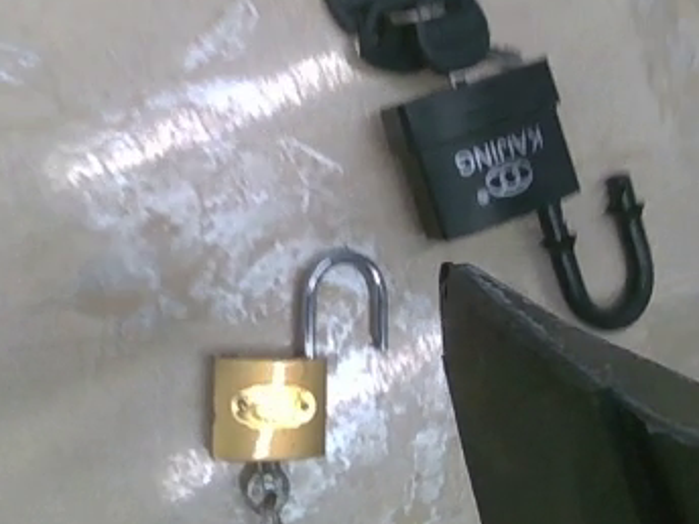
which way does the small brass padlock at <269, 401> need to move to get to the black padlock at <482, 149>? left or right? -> Right
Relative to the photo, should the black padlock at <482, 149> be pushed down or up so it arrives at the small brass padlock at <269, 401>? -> Down
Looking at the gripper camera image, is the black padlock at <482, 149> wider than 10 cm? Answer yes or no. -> No
